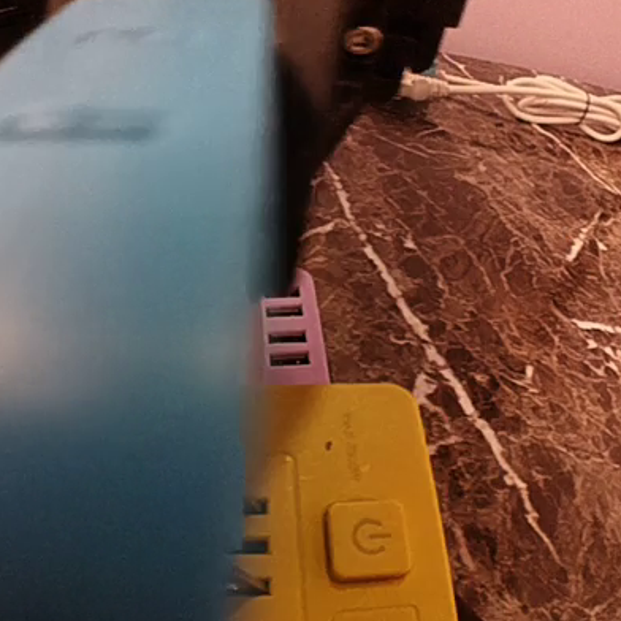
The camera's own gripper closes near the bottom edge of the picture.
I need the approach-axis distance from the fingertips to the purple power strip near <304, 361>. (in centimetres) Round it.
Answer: Looks like 3 centimetres.
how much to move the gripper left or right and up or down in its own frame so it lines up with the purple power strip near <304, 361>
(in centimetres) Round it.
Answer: You'd move 1 centimetre to the right and 4 centimetres up.
